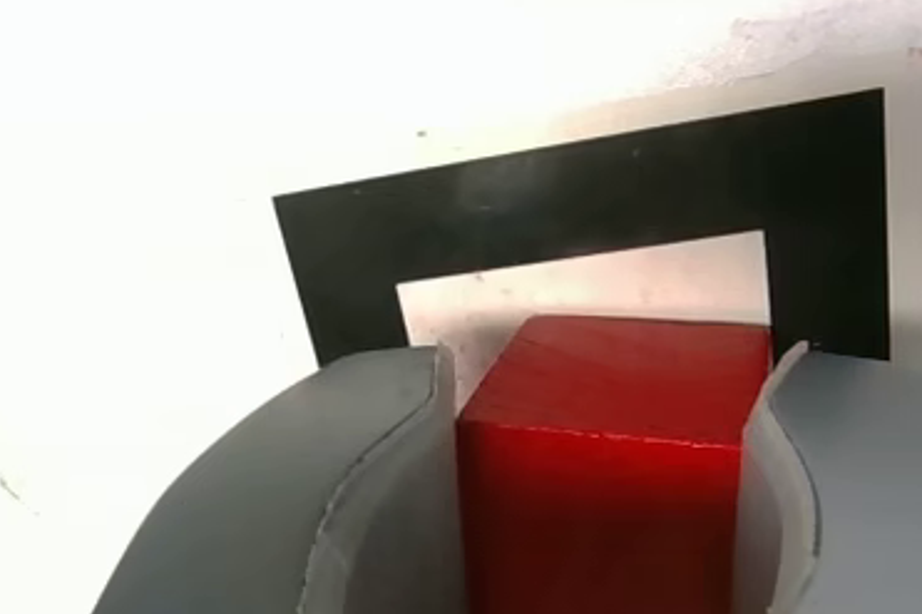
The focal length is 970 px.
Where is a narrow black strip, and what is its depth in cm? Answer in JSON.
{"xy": [794, 172], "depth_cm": 14.8}
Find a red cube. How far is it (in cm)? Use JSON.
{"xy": [600, 431], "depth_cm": 12.1}
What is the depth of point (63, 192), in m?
0.173
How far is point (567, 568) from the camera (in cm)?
12.7
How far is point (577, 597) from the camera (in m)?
0.128
